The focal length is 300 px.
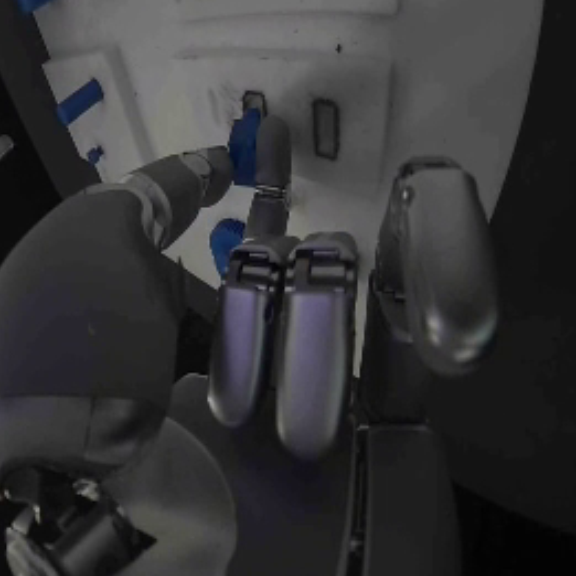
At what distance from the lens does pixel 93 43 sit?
16.0cm

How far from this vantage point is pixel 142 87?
169 mm

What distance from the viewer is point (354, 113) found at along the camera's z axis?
11.3cm

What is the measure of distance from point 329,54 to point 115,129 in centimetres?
18.3

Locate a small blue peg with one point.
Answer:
[248,146]

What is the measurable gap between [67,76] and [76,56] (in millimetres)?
34

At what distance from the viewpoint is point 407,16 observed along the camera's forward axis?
0.086 m

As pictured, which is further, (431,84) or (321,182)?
(321,182)

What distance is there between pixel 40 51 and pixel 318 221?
1.136 feet

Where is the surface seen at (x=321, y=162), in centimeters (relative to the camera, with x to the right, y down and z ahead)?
(1.7, -4.6, 13.6)

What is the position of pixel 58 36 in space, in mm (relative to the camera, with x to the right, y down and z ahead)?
(-202, -182, 171)

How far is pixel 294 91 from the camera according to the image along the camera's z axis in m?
0.117

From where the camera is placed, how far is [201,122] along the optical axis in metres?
0.155

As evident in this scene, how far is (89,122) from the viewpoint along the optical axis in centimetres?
21.2

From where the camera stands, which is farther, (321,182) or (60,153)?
(60,153)

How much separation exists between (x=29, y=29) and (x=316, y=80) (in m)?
0.353

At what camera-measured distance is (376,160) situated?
0.399ft

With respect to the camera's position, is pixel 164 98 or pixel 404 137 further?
pixel 164 98
